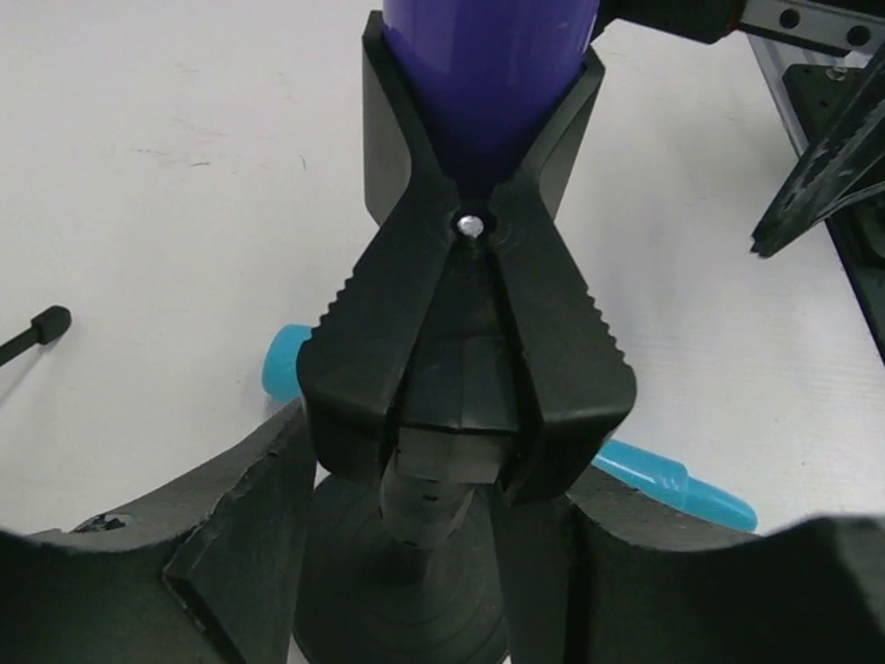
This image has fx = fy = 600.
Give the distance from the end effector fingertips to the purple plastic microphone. 3.5 inches
